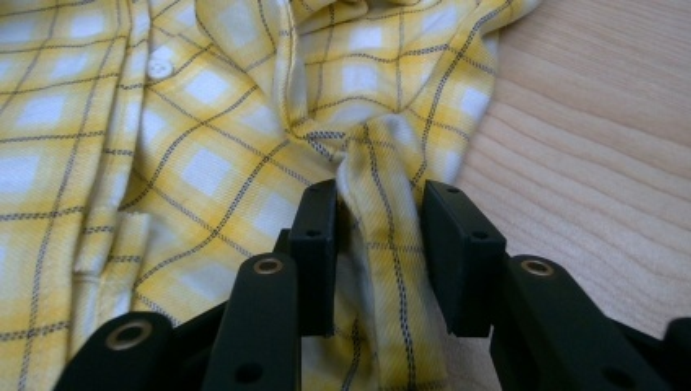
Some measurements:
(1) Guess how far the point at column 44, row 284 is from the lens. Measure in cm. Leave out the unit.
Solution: 9
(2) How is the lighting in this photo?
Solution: Fairly dim and soft
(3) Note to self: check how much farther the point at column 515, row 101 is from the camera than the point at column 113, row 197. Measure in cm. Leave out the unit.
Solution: 4
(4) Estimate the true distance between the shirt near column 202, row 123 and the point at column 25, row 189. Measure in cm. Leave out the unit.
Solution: 6
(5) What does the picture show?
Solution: It shows a black gripper with its fingers on either side of a fold in a checked piece of clothing on a wooden-looking surface.
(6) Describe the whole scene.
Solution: A yellow and white plaid shirt with dark lines lies crumpled on a light wood-grain surface. Two black gripper fingers reach in from the bottom of the view, with a fold of the fabric between them.
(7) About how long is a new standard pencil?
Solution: A new standard pencil is about 19 centimetres long.
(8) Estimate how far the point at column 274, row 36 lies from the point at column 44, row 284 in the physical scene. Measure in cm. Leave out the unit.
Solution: 9
